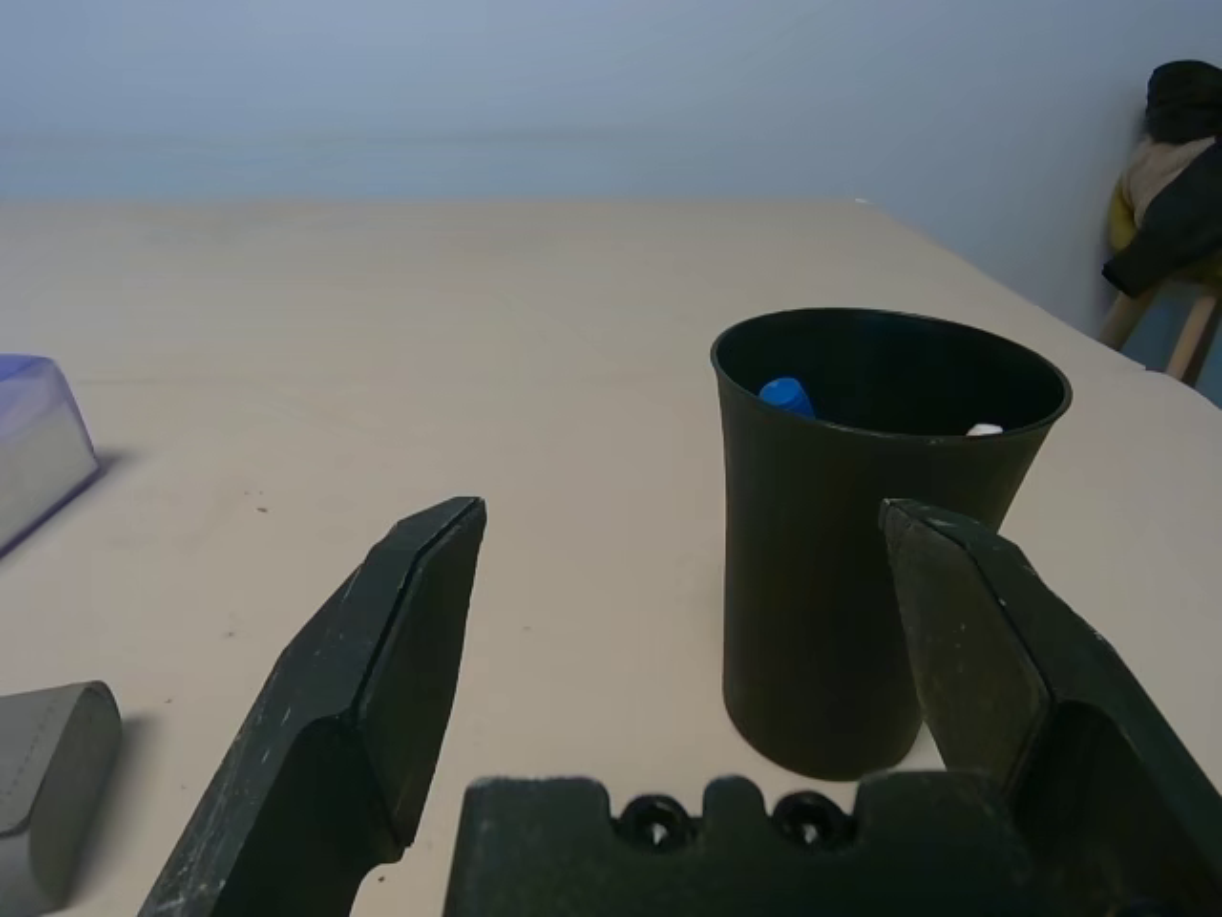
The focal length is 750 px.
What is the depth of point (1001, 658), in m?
0.088
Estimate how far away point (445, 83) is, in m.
1.183
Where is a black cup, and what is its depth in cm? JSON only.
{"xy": [816, 679], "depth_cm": 19.0}
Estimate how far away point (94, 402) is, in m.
0.432
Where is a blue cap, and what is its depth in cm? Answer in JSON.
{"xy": [783, 392], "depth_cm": 17.4}
